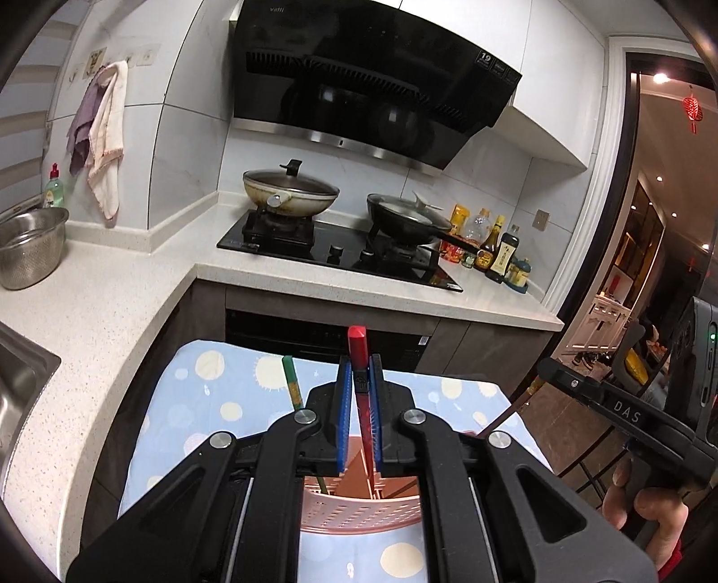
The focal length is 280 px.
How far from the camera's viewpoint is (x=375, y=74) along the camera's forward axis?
636mm

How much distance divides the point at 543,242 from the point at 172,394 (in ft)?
4.655

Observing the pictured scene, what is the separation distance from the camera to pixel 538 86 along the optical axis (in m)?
0.620

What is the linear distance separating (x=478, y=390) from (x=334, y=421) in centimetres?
54.4

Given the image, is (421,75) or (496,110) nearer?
(421,75)

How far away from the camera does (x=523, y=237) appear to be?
1.205 metres

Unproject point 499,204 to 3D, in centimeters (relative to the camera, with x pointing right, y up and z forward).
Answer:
(72.9, 45.0, 125.7)

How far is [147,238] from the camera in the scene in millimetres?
497

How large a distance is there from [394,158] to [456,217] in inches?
16.53

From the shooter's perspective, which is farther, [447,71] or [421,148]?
[421,148]

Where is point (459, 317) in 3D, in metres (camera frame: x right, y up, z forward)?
(0.294, -0.077, 0.771)

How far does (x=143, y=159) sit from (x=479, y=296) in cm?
104.3

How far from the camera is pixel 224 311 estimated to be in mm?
644

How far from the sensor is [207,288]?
59.7 centimetres

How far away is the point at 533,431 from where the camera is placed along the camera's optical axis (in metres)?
1.411

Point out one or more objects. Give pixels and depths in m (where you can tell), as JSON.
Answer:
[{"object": "steel colander", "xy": [27, 251]}, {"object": "pink perforated utensil basket", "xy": [359, 511], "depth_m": 0.187}, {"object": "red chopstick", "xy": [358, 348], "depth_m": 0.112}, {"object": "white counter", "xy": [112, 291]}, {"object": "green chopstick", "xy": [292, 384], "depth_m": 0.189}]

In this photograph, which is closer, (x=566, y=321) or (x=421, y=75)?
(x=421, y=75)

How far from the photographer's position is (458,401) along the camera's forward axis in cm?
48.8
